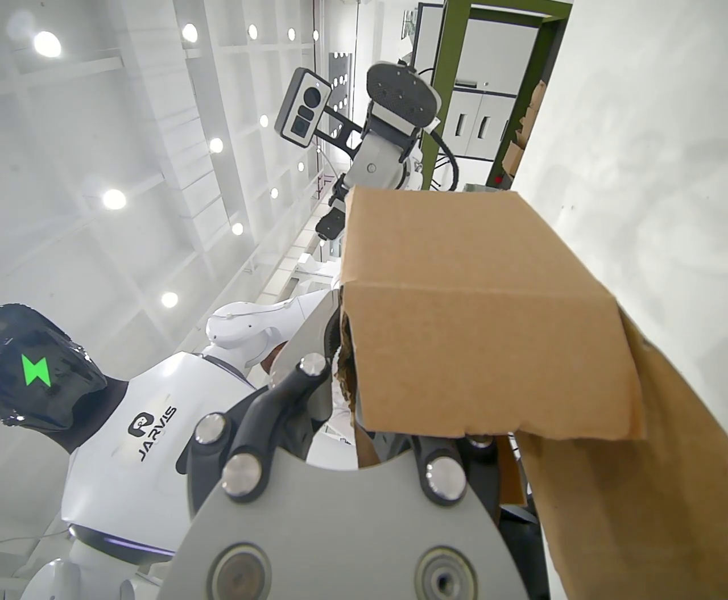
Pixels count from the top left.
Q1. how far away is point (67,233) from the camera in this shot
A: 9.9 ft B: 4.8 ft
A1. A

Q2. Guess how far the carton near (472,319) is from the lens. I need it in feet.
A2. 0.2 ft

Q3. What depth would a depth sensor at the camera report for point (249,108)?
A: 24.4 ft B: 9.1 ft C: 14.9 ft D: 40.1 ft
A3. C

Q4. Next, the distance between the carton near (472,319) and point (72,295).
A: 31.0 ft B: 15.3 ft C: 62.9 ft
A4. B

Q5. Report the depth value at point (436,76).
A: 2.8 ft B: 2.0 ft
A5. B

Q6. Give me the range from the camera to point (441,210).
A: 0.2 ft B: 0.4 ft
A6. B

